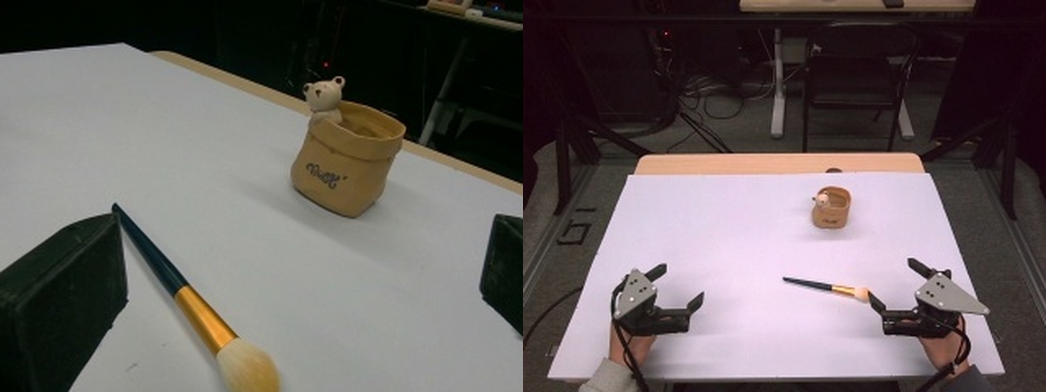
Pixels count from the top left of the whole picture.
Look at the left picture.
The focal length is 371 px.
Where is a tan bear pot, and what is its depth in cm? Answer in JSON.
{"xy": [347, 158], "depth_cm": 29.1}
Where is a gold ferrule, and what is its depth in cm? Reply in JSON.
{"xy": [203, 316], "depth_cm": 20.5}
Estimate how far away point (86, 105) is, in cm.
43.4
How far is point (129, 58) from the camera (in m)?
0.602
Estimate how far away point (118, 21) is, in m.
1.425
